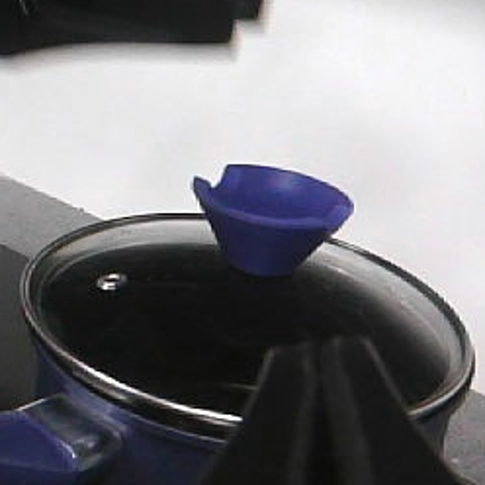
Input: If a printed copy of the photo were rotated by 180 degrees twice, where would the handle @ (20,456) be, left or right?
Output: Left
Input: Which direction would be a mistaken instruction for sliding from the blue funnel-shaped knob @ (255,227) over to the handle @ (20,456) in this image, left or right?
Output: Right
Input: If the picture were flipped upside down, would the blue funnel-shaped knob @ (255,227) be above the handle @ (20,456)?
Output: No
